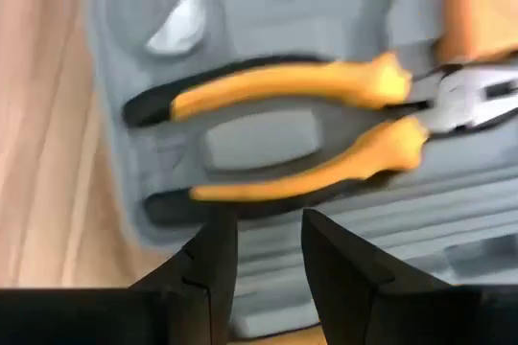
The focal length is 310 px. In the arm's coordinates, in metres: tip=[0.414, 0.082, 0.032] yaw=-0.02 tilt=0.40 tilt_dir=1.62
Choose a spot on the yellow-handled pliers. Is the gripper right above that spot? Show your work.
Yellow-handled pliers: at (481, 92)
Spot straight below the gripper: (277, 222)
Gap right in the picture ≈ 0.077 m
Gap up in the picture ≈ 0.051 m
Picture right, in the arm's axes = (cos(yaw), sin(yaw)) = (cos(-0.02), sin(-0.02)) = (1.000, -0.020)
Picture up, in the arm's axes = (-sin(yaw), cos(yaw)) = (0.020, 1.000)
Move = gap right * picture right + gap up * picture up = 0.077 * (1.000, -0.020) + 0.051 * (0.020, 1.000) = (0.078, 0.049) m
Goal = tip + move = (0.414, 0.082) + (0.078, 0.049) = (0.492, 0.131) m
Length of the move = sqrt(0.078^2 + 0.049^2) = 0.092 m
Lined up (within 0.02 m)? 0.092 >= 0.02, so no
